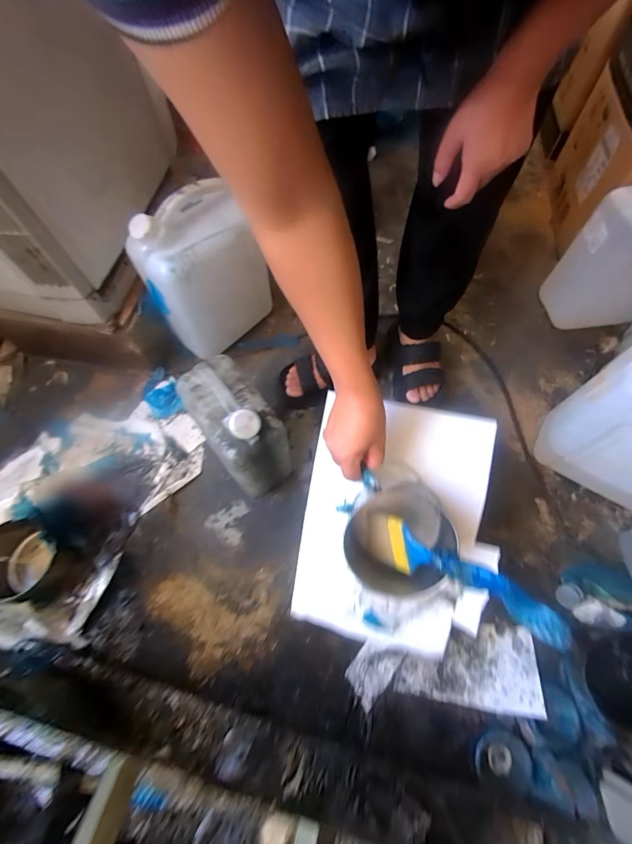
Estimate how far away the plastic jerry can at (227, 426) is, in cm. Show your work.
Edges: (195, 365), (281, 484)
Real size parallel to the image plane: about 27.6 cm
Size in pixels = sqrt((281 - 195)^2 + (484 - 365)^2) = 147 px
Focal length: about 360 px
Depth = focal length * real size / size in pixels = 360 * 27.6 / 147 = 67.6 cm
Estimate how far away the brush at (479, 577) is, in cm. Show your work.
Edges: (388, 539), (571, 638)
Real size parallel to the image plane: about 23.4 cm
Size in pixels = sqrt((571 - 388)^2 + (638 - 539)^2) = 208 px
Depth = focal length * real size / size in pixels = 360 * 23.4 / 208 = 40.5 cm
